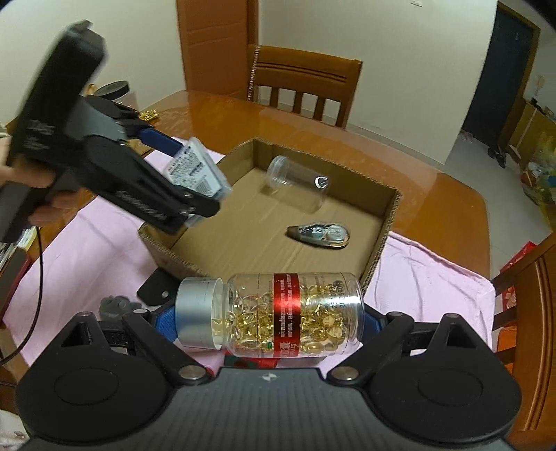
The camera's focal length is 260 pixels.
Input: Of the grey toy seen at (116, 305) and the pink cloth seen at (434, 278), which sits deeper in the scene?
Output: the pink cloth
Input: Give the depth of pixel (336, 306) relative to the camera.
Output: roughly 10.9 cm
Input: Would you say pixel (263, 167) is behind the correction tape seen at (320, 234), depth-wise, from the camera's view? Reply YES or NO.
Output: YES
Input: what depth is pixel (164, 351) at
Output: roughly 6.5 cm
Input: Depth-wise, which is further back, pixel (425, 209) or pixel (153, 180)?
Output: pixel (425, 209)
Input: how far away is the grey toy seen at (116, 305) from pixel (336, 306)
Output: roughly 26.4 cm
